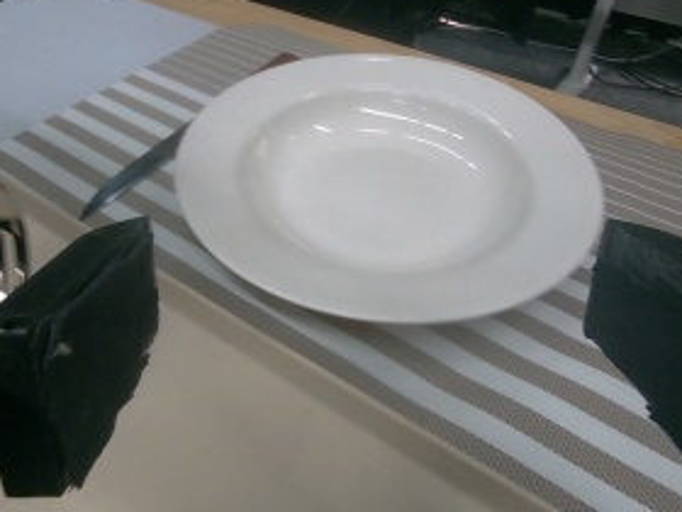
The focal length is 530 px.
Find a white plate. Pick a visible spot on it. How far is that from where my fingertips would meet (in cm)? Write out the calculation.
Where the fingertips would meet: pixel (359, 260), depth ≈ 11.2 cm
White plate: pixel (388, 188), depth ≈ 29.5 cm
Forward = object depth − fingertip depth = 29.5 − 11.2 = 18.3 cm
Right of the fingertips ≈ 3.1 cm
Down from the fingertips ≈ -2.6 cm
Distance = √(forward² + right² + down²) = √(18.3² + 3.1² + (-2.6)²) = 18.7 cm
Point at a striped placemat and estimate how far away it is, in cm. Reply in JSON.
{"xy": [507, 384], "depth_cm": 21.9}
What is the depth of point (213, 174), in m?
0.27
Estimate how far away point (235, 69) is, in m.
0.40
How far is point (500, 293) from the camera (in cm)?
21.0
